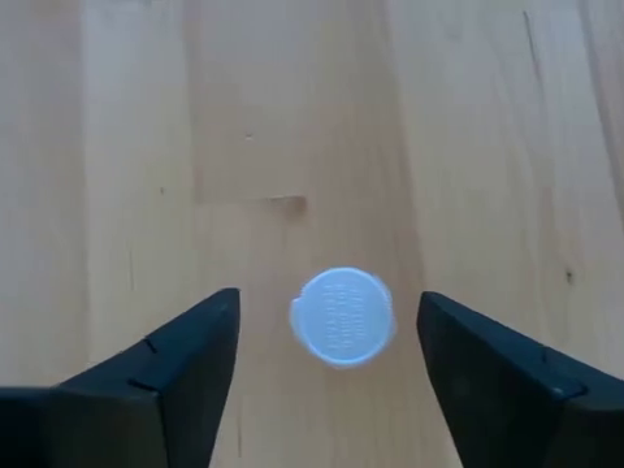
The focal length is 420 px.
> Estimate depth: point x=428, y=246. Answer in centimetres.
18.7 cm.
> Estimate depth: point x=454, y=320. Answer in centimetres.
8.5 cm.
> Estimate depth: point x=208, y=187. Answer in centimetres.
18.3 cm.
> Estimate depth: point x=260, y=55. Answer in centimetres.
19.6 cm.
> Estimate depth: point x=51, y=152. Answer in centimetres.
18.0 cm.
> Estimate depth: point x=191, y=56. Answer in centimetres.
19.3 cm.
